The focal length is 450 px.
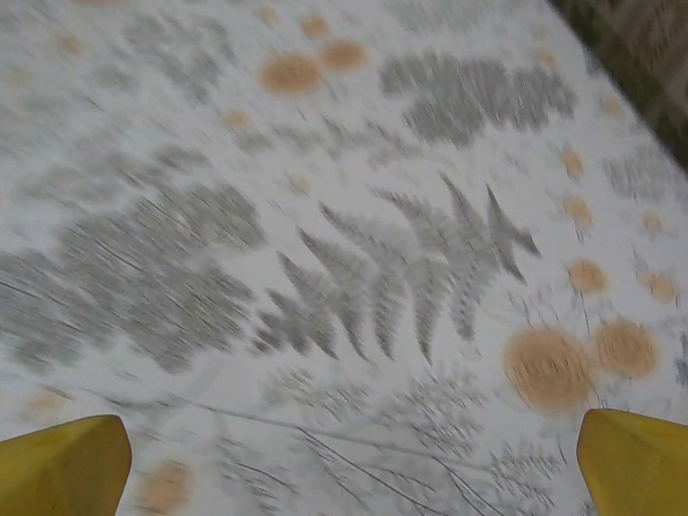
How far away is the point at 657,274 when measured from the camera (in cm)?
23.4

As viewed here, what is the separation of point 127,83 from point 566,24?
0.320 meters

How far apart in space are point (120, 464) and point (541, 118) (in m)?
0.295

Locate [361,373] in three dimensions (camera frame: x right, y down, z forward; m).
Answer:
(0.008, 0.053, 0.205)

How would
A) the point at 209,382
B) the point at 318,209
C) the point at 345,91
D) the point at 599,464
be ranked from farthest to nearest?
the point at 345,91 > the point at 318,209 > the point at 209,382 > the point at 599,464

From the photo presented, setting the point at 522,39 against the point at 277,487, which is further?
the point at 522,39

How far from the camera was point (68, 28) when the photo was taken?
32.4 centimetres

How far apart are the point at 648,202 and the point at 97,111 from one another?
338 mm

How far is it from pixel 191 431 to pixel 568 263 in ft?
0.666

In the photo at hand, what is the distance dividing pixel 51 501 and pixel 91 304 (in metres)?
0.167

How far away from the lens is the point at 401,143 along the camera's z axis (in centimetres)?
27.6

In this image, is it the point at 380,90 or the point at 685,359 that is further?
the point at 380,90

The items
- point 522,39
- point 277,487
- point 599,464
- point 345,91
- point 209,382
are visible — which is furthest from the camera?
point 522,39

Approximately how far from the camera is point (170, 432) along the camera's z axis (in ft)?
0.628

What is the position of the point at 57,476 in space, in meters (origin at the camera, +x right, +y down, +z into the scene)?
(-0.047, 0.036, 0.073)

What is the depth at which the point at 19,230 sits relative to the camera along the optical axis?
239mm

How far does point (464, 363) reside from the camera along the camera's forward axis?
20.9 centimetres

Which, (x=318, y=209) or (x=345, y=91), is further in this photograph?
(x=345, y=91)

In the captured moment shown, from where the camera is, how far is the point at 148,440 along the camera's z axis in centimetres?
18.9

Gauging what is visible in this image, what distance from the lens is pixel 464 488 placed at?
182 millimetres

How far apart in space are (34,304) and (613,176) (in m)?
0.325

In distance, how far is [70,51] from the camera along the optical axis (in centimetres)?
31.1

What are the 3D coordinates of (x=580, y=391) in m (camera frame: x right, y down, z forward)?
(0.108, 0.061, 0.203)
